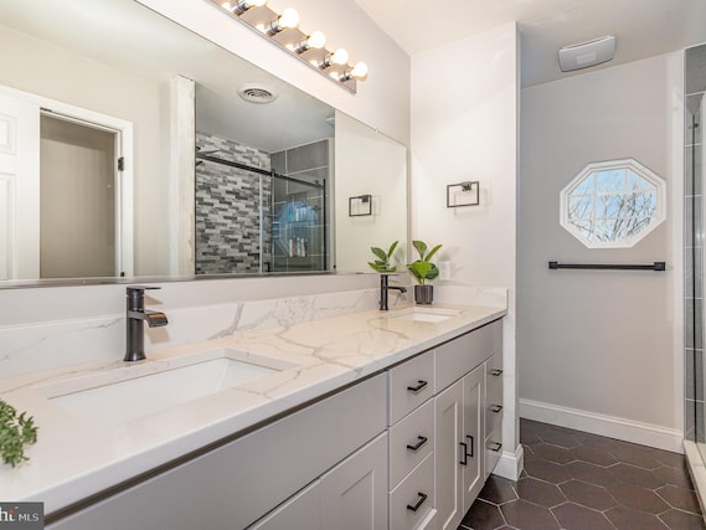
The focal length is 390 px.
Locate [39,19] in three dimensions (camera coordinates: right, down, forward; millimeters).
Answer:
(-738, -578, 925)

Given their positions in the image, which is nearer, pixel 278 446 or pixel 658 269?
pixel 278 446

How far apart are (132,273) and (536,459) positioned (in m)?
2.27

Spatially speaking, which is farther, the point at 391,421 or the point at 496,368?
the point at 496,368

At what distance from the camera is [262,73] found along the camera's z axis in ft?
4.83

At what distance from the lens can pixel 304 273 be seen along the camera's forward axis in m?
1.67

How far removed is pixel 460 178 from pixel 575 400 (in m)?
1.70

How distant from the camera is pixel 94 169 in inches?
39.8

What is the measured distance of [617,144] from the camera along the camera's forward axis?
2.50 meters

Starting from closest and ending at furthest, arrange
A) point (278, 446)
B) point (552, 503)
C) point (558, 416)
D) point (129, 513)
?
point (129, 513)
point (278, 446)
point (552, 503)
point (558, 416)

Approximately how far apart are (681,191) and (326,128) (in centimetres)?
214

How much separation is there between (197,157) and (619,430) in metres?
2.85

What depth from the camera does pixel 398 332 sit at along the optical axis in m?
1.37

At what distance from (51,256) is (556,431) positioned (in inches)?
113

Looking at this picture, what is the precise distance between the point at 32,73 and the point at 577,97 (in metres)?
2.91

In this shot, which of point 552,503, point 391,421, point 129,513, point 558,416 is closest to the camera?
point 129,513

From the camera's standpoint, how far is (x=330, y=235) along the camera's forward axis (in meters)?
1.85

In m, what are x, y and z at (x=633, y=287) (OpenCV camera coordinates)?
(1.76, 0.14, 2.45)

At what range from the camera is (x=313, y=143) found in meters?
1.71

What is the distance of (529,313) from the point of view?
2799 millimetres

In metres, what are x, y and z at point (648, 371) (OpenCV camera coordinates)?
(1.83, 0.66, 2.41)

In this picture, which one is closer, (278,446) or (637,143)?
(278,446)

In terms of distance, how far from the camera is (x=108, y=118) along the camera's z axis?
1.04 m
